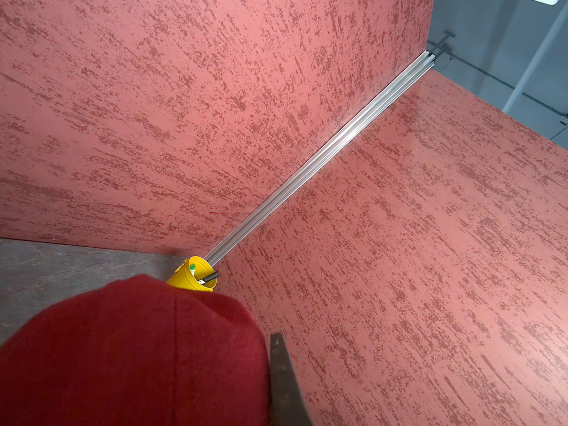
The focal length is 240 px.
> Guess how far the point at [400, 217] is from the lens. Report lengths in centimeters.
66.5 cm.
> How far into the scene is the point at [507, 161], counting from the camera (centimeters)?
60.5 cm.
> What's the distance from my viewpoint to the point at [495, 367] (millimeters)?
532 mm.
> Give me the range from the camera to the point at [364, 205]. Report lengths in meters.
0.709 m.
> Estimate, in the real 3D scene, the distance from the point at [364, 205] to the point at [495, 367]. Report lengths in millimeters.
421 mm.
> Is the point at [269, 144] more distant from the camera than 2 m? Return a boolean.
False
